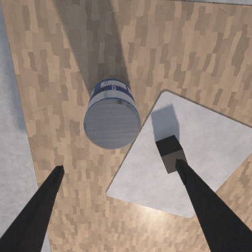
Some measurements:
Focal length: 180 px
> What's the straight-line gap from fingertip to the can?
83 mm
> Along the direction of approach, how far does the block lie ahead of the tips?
145 mm
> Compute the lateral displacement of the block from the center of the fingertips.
right by 97 mm
